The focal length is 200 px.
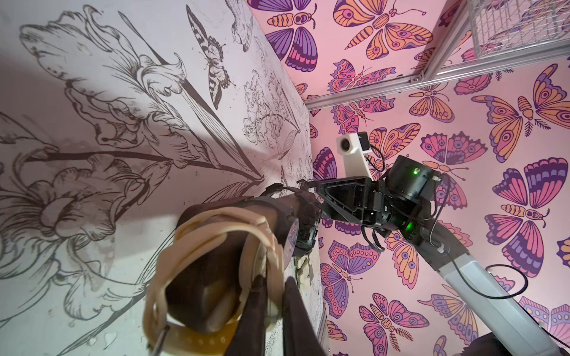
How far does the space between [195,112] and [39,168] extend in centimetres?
12.3

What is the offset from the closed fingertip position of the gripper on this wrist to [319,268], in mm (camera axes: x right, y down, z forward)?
(158, 268, 624)

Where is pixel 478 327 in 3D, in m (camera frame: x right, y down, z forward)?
(0.605, 0.424, 0.594)

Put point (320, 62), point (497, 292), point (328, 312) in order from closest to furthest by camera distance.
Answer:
point (497, 292) → point (320, 62) → point (328, 312)

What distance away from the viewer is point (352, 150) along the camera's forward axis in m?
0.332

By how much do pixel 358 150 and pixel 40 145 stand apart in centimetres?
34.5

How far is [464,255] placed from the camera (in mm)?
323

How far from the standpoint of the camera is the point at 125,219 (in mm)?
133

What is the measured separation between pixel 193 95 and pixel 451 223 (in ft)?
2.613

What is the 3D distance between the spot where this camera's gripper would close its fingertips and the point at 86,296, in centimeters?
10.7

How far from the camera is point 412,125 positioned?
69.0cm

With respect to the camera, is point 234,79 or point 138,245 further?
point 234,79

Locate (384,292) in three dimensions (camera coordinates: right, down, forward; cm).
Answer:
(37.7, 38.3, 69.4)

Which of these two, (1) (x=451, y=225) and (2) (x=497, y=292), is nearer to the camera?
(2) (x=497, y=292)

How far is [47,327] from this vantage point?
96 mm

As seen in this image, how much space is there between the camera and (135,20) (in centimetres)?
15.1

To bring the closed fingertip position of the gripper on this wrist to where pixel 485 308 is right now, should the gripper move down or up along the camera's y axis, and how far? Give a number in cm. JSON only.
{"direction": "down", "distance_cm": 15.1}

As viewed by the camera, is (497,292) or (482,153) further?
(482,153)

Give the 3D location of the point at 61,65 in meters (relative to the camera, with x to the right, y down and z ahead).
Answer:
(-0.117, -0.056, 0.109)

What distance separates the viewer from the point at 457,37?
46.6 cm

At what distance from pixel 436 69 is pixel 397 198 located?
484 mm

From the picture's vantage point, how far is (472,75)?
63.2 centimetres

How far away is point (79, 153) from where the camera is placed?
0.113 meters

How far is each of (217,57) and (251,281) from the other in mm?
245

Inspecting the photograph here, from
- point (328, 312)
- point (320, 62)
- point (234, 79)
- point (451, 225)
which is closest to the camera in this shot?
point (234, 79)

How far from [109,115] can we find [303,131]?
0.588 meters

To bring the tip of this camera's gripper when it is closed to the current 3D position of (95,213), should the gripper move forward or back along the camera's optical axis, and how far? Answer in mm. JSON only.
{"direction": "forward", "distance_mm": 23}
